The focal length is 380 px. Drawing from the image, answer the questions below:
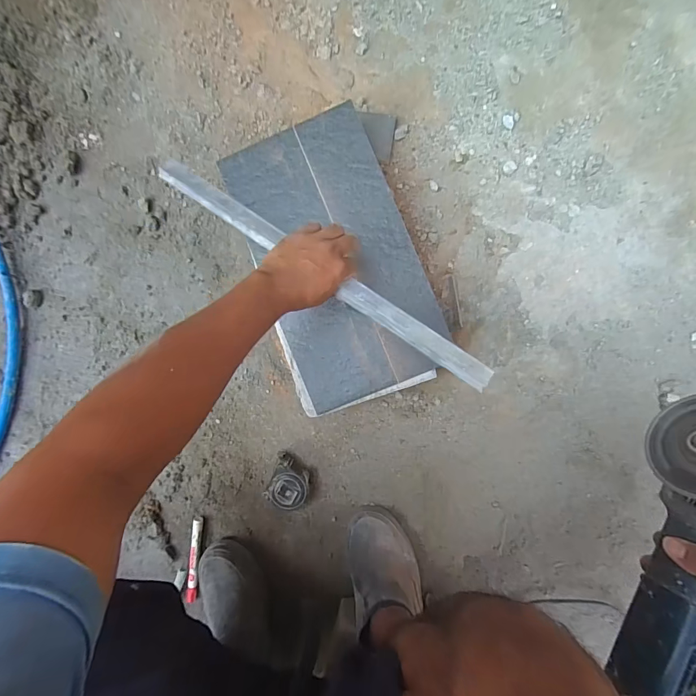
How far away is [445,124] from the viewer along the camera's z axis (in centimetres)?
60.1

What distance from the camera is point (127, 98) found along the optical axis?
682mm

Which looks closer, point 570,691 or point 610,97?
point 570,691

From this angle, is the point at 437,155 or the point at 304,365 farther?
the point at 437,155

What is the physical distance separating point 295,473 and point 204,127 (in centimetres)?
61.3

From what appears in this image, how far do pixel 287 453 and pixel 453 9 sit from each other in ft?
2.473

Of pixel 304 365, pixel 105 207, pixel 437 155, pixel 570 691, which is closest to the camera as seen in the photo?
pixel 570 691

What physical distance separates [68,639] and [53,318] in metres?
0.684

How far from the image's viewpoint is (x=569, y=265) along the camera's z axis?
0.578 metres

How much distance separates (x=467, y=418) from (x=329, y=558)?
1.081 ft

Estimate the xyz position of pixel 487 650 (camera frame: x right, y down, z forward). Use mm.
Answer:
(76, 164, 209)

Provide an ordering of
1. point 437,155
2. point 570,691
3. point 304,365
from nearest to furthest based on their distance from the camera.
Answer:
point 570,691
point 304,365
point 437,155

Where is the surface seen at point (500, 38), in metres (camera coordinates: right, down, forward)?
(0.227, -0.462, 0.573)

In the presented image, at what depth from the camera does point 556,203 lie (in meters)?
0.574

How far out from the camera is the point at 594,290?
22.71 inches

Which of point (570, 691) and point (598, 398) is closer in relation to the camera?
point (570, 691)

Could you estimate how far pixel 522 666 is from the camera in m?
0.193

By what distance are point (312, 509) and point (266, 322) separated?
398mm

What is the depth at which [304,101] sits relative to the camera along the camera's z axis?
642 mm

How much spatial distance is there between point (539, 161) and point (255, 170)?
1.407ft

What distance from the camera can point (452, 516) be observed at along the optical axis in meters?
0.629

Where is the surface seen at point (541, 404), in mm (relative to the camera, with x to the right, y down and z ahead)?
(304, 88, 602)

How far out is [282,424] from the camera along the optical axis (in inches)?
25.44
